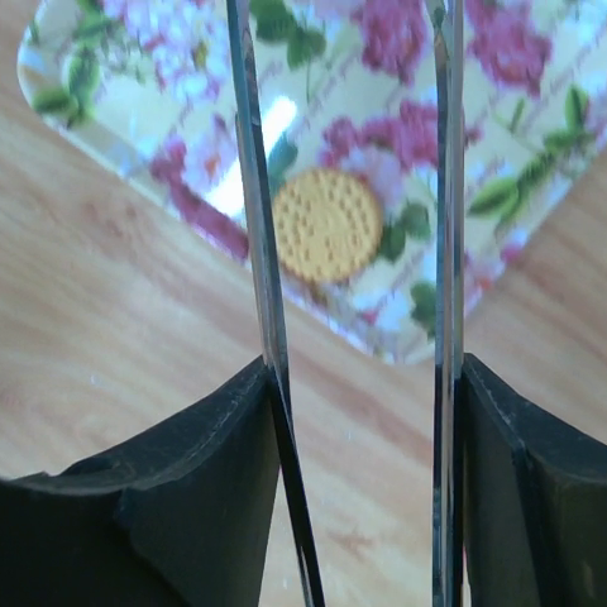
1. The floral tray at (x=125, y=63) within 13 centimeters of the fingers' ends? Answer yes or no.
no
